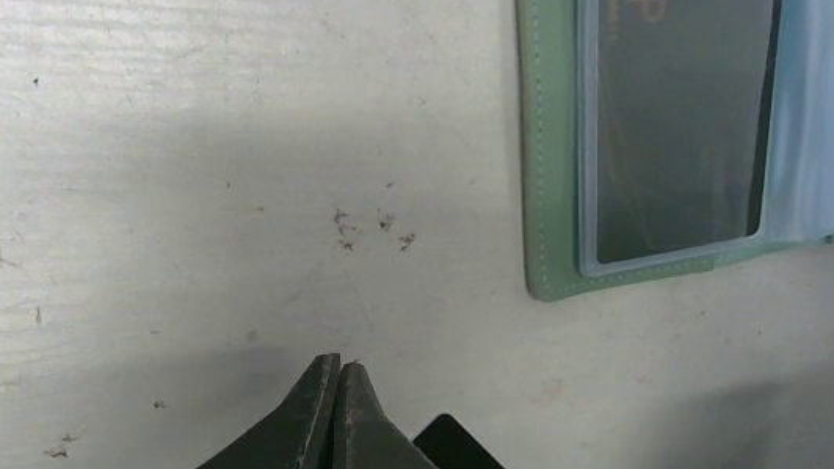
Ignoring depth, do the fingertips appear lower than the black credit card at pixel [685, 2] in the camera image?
yes
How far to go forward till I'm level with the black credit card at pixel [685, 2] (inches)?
2.8 inches
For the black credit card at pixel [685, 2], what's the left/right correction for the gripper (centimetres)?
8.3 centimetres to the right
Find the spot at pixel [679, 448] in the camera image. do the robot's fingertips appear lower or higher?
higher
